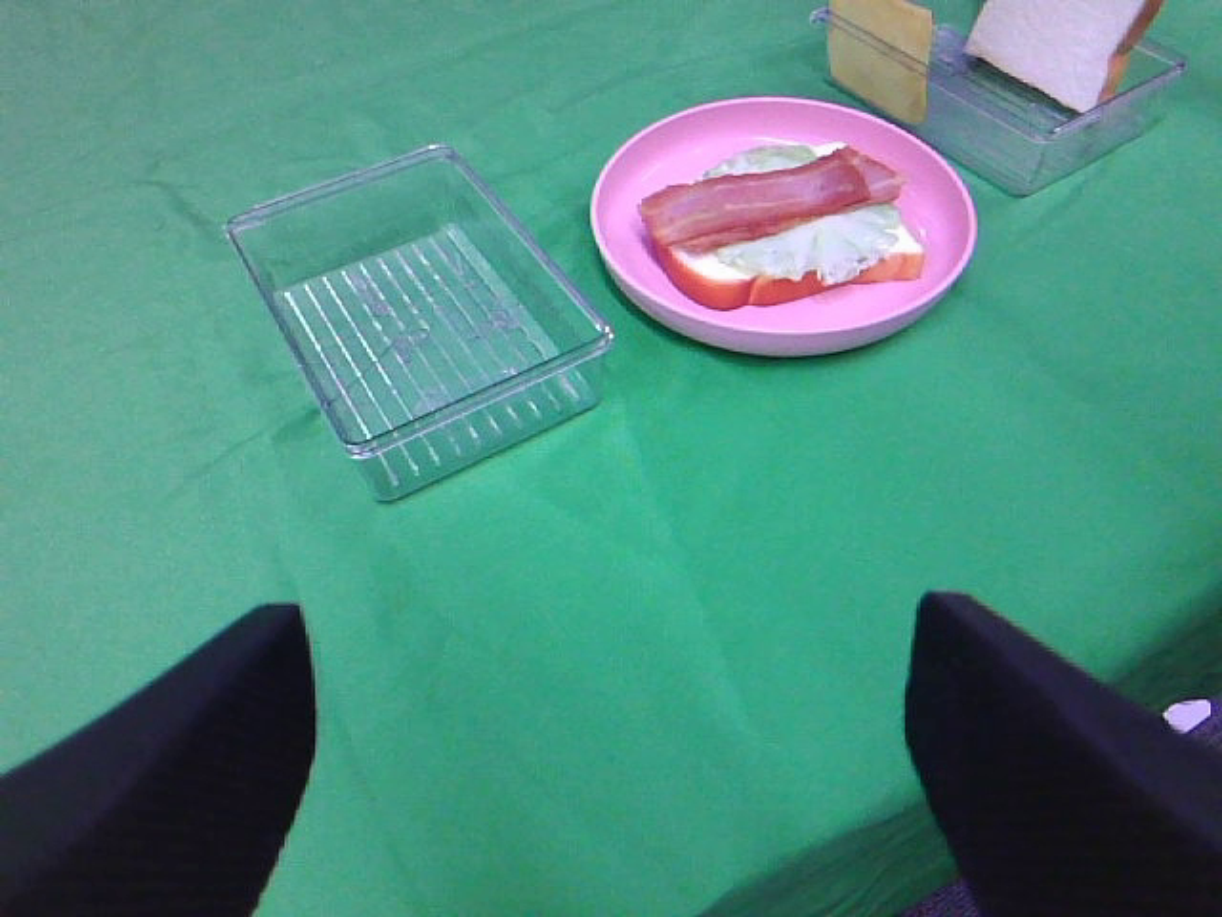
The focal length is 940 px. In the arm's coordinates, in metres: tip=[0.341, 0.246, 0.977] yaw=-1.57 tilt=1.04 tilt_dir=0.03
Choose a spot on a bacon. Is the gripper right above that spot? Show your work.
Bacon: pixel (707, 214)
Spot straight below the gripper: below the picture
Gap right in the picture ≈ 0.049 m
Gap up in the picture ≈ 0.358 m
Picture right, in the arm's axes = (cos(yaw), sin(yaw)) = (cos(-1.57), sin(-1.57)) = (0.001, -1.000)
Picture up, in the arm's axes = (-sin(yaw), cos(yaw)) = (1.000, 0.001)
Move = gap right × picture right + gap up × picture up = 0.049 × (0.001, -1.000) + 0.358 × (1.000, 0.001) = (0.358, -0.049) m
Target = tip + move = (0.341, 0.246) + (0.358, -0.049) = (0.699, 0.197) m
Length of the move = √(0.358² + (-0.049)²) = 0.361 m
Lined up (within 0.02 m)? 0.361 ≥ 0.02, so no
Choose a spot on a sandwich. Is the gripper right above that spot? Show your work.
Sandwich: pixel (787, 220)
Spot straight below the gripper: below the picture
Gap right in the picture ≈ 0.093 m
Gap up in the picture ≈ 0.356 m
Picture right, in the arm's axes = (cos(yaw), sin(yaw)) = (cos(-1.57), sin(-1.57)) = (0.001, -1.000)
Picture up, in the arm's axes = (-sin(yaw), cos(yaw)) = (1.000, 0.001)
Move = gap right × picture right + gap up × picture up = 0.093 × (0.001, -1.000) + 0.356 × (1.000, 0.001) = (0.356, -0.093) m
Target = tip + move = (0.341, 0.246) + (0.356, -0.093) = (0.697, 0.153) m
Length of the move = √(0.356² + (-0.093)²) = 0.368 m
Lined up (within 0.02 m)? 0.368 ≥ 0.02, so no
